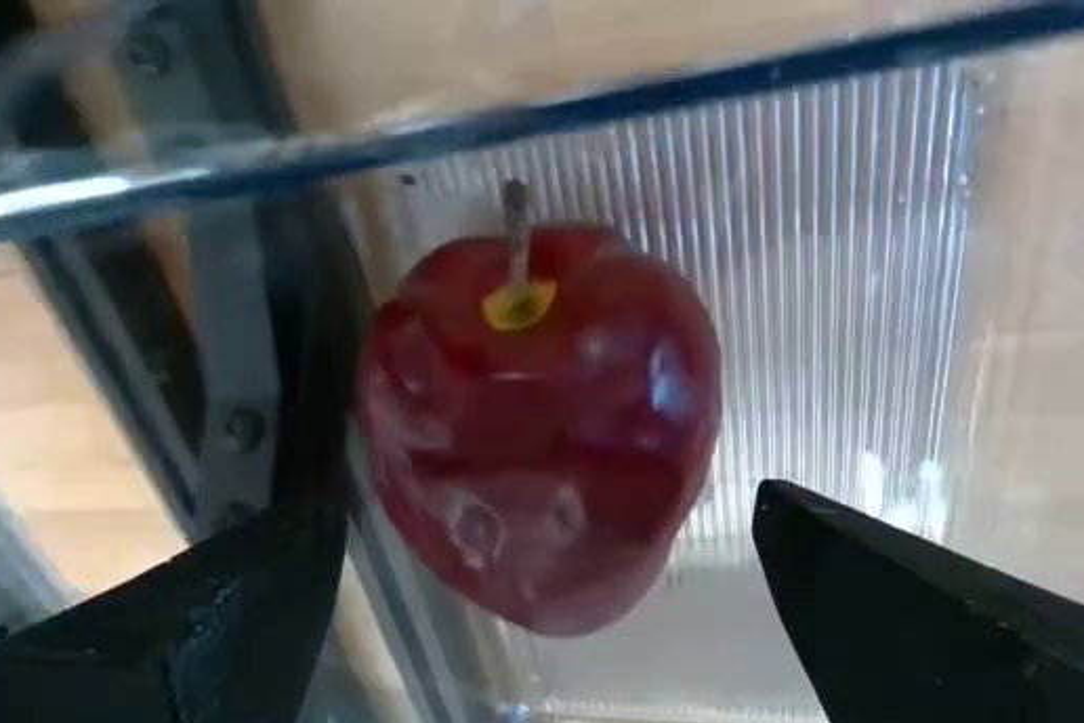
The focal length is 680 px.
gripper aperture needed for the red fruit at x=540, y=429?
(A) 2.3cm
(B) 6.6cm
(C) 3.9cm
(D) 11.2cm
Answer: (B)
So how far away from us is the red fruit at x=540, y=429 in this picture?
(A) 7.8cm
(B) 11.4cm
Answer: (B)
